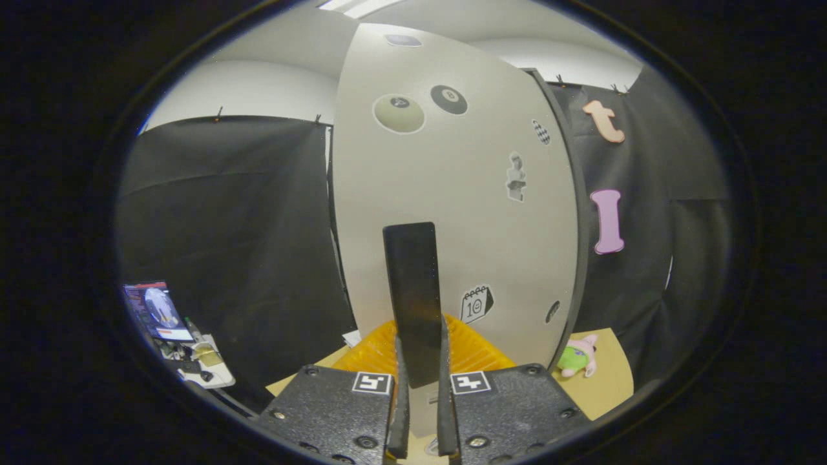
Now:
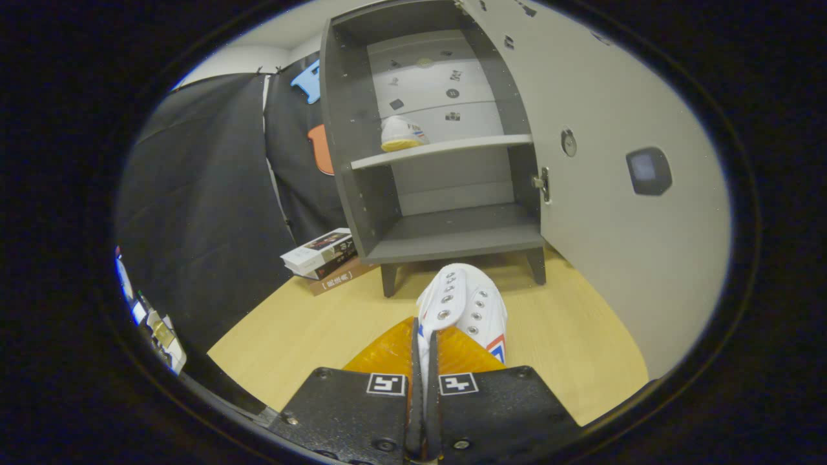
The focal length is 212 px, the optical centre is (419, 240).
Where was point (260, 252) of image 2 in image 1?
[315, 305]
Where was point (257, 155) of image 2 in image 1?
[322, 221]
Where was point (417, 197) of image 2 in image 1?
hidden
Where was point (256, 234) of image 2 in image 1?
[314, 290]
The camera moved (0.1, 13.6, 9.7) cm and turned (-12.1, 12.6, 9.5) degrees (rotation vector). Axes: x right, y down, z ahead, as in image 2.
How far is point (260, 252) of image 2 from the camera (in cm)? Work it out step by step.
Match in image 1: (315, 305)
Lens distortion: too large to triangulate
Depth: about 43.4 cm
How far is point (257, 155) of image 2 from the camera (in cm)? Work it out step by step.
Match in image 1: (322, 221)
Lens distortion: too large to triangulate
Depth: about 39.4 cm
